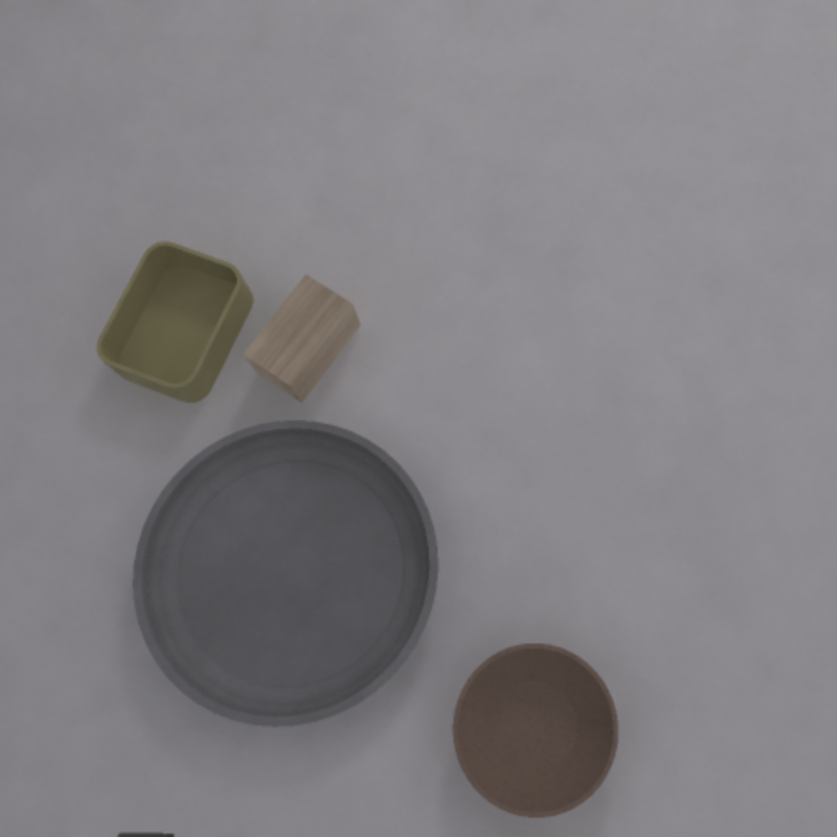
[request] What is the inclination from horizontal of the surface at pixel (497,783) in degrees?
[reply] 53°
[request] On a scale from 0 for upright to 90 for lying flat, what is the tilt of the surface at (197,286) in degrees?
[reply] 90°
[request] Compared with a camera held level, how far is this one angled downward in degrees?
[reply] 73°
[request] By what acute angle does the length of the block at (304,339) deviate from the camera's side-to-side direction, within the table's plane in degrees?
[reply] 55°
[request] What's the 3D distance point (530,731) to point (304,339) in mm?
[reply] 245 mm
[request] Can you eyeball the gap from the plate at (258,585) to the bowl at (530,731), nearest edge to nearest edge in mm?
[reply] 32 mm
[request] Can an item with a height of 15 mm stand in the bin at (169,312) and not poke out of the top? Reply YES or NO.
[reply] YES
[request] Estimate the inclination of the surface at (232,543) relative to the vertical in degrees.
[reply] 90°
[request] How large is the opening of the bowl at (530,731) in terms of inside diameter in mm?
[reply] 79 mm
